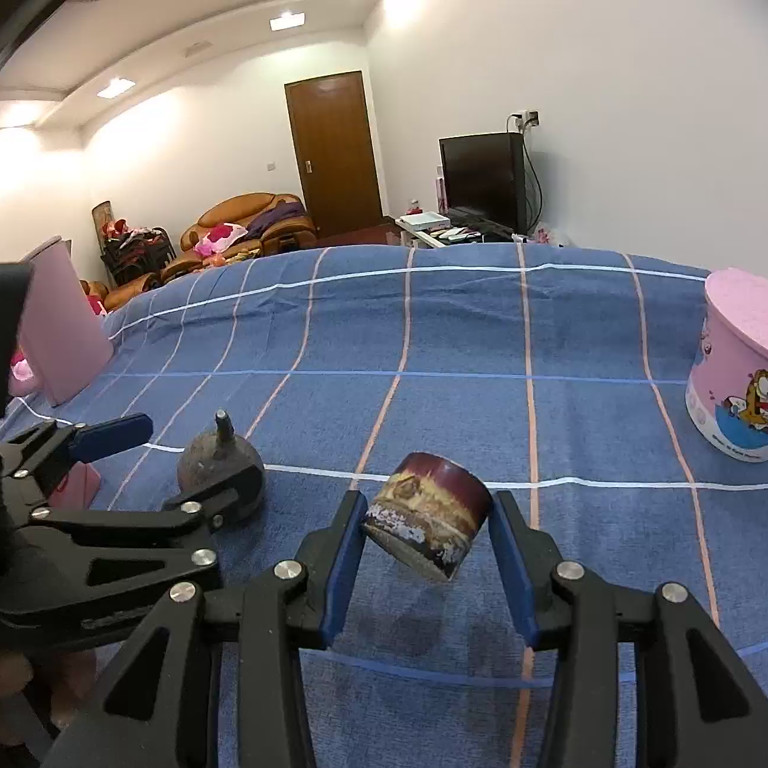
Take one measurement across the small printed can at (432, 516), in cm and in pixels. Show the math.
Actual size ≈ 3.1 cm
Endpoints: (382, 487), (473, 539)
Apparent size = sqrt((473 - 382)^2 + (539 - 487)^2) = 105 px
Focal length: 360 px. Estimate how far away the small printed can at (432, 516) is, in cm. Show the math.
Distance = focal length * actual size / apparent size = 360 * 3.1 / 105 = 10.6 cm
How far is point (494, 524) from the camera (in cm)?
10.7
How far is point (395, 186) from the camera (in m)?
3.373
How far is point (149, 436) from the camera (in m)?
0.170
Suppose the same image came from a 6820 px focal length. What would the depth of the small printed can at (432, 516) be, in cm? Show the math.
Distance = focal length * actual size / apparent size = 6820 * 3.1 / 105 = 201.4 cm
